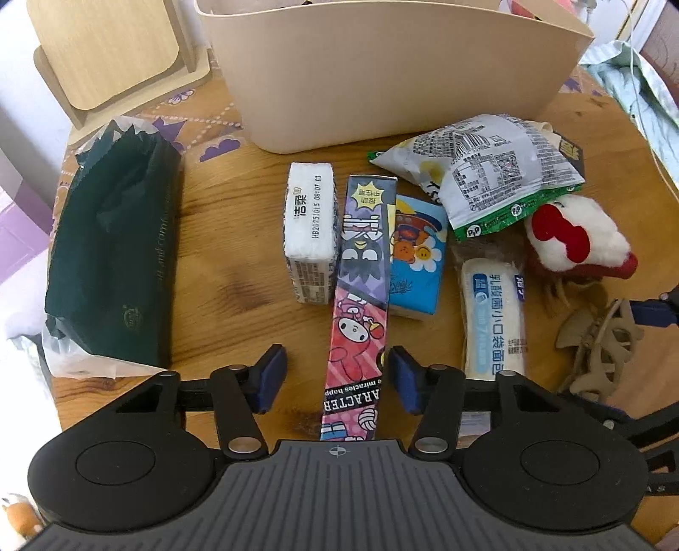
Do you have the dark green tissue package in sight? (yes/no)
Answer: Yes
Estimate the distance from the camera to the white tissue pack at (308,228). (in inches)
Answer: 4.6 in
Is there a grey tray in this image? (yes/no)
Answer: No
Is there a blue cartoon tissue pack in this image? (yes/no)
Answer: Yes
Locate a long cartoon-printed box with one point.
Answer: (360,305)
